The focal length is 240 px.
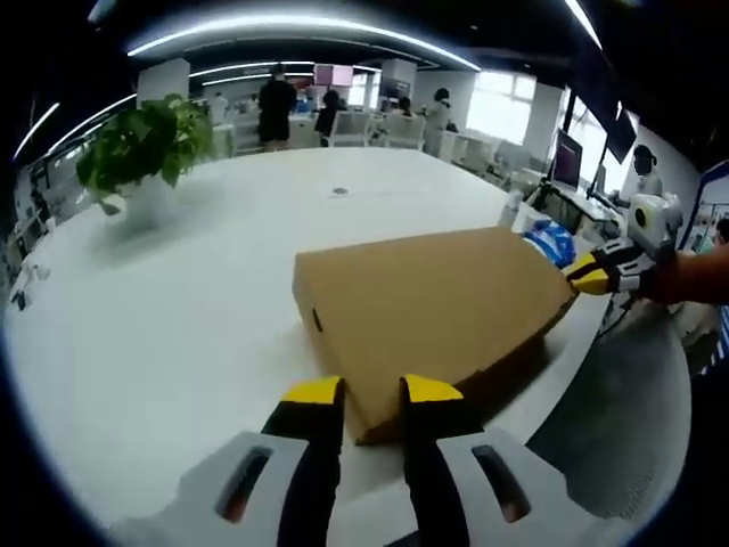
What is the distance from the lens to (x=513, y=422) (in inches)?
7.10

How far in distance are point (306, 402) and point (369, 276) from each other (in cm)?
11.2

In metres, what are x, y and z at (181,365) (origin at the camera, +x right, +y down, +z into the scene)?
(-0.205, 0.100, 0.181)

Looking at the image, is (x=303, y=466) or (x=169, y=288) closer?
(x=303, y=466)

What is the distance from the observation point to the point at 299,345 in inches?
9.17

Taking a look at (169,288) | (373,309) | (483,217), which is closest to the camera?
(373,309)

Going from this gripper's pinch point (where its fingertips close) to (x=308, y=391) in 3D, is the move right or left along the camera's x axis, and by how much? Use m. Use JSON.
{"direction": "left", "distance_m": 0.025}

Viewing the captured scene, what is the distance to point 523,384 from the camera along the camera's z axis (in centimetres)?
21.5

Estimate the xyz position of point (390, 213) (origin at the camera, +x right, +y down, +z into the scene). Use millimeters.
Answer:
(35, -123, 500)

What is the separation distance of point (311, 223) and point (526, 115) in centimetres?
518.1

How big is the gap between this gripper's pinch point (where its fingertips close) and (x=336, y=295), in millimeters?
56

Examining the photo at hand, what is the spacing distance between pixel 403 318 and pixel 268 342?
0.514 ft

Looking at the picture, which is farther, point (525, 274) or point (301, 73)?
point (301, 73)

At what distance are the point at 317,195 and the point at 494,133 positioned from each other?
16.360 ft

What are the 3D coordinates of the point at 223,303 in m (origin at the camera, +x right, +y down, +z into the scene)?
(-0.187, 0.040, 0.257)

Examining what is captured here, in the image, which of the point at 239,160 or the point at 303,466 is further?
the point at 239,160

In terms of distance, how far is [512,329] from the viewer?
0.16m

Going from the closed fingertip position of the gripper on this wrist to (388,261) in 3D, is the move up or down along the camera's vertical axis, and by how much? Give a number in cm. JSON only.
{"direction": "up", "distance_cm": 5.9}

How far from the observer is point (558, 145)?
64.1cm

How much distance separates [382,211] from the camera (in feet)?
1.66

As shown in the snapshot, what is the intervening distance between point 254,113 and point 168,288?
122.64 inches

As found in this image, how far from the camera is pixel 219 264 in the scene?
31.0 cm

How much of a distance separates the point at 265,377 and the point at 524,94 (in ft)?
18.64

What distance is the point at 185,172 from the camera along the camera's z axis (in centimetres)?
39.4

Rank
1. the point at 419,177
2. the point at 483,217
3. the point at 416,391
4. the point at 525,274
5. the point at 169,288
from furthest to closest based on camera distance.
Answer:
1. the point at 419,177
2. the point at 483,217
3. the point at 169,288
4. the point at 525,274
5. the point at 416,391

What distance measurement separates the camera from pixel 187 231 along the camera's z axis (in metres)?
0.37

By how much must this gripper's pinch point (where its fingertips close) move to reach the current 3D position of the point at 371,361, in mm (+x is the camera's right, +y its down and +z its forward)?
(2, 0, 4)
